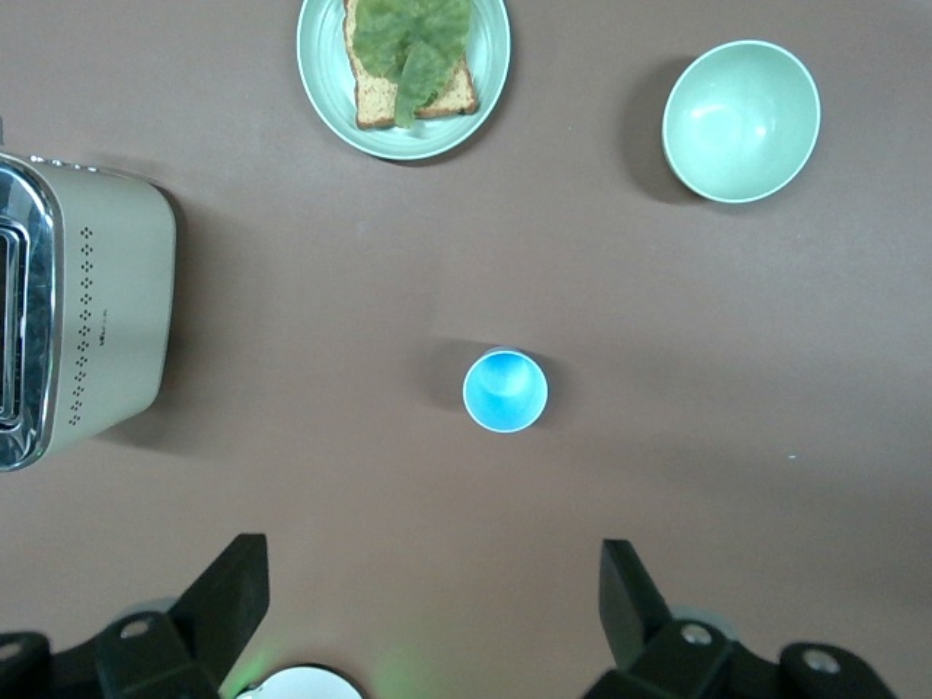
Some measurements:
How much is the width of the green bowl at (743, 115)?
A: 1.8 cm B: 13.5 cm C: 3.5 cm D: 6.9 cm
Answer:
B: 13.5 cm
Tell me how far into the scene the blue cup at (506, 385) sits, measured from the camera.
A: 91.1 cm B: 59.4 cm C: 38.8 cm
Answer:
B: 59.4 cm
